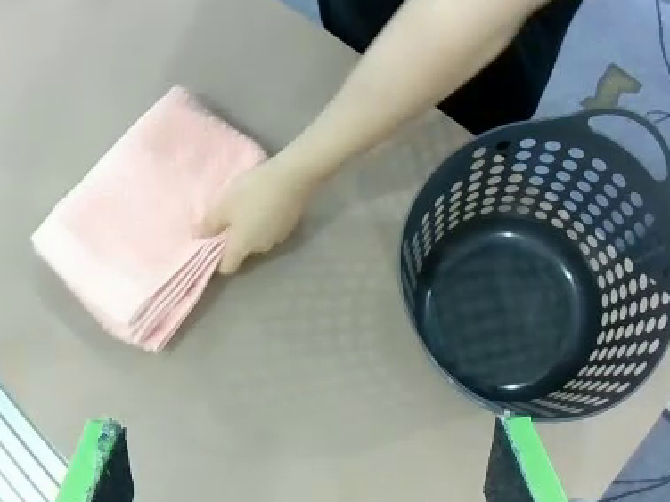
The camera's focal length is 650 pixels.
The width of the pink towel is 25.6cm.
By my estimate, the dark basket is 67.2cm from the camera.
In this image, the depth of the pink towel is roughly 68.8cm.
